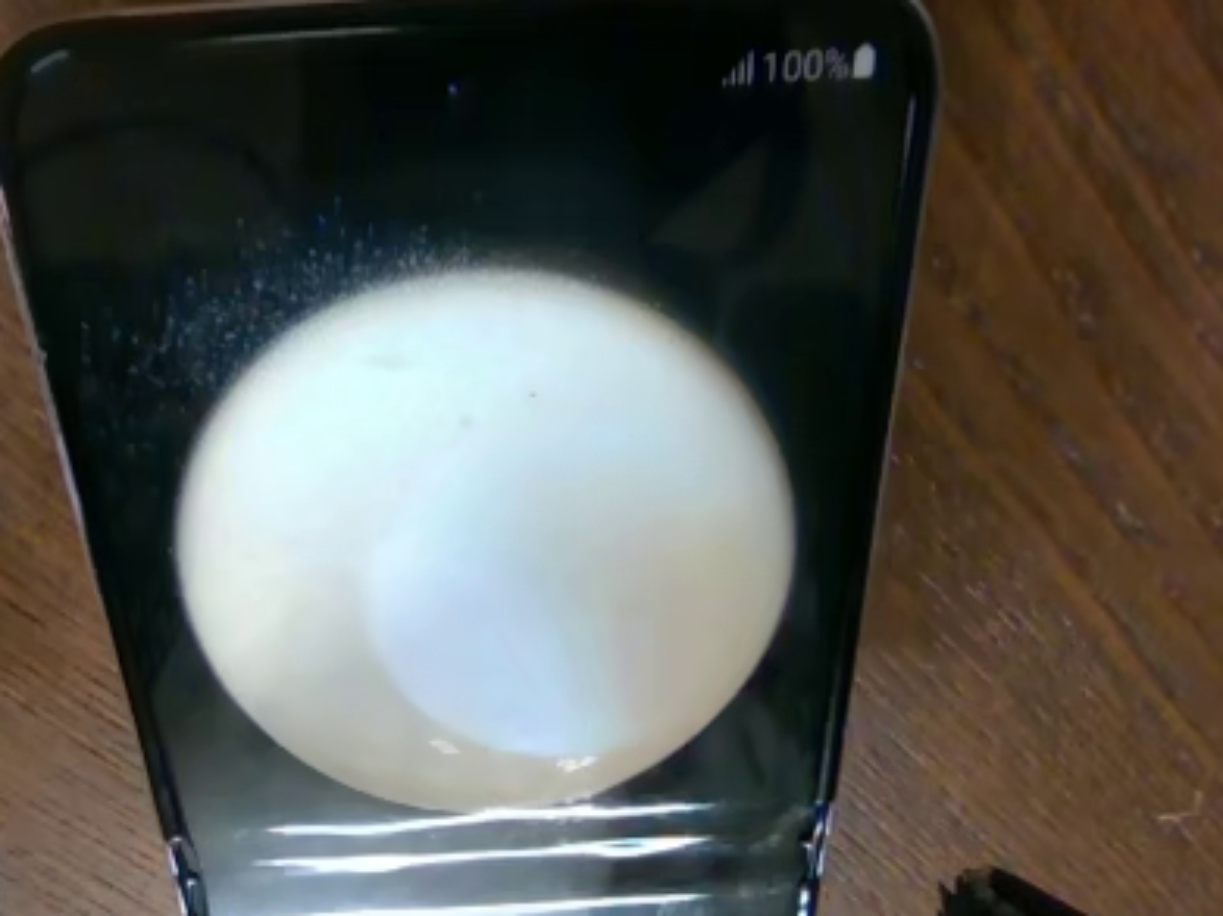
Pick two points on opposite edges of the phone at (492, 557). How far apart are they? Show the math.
Physical size: about 7.4 cm
Endpoints: (93, 562), (869, 554)
Size in pixels = sqrt((869 - 93)^2 + (562 - 554)^2) = 776 px
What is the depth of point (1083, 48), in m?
0.08
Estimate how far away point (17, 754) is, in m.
0.11
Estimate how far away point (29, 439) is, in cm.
9.6
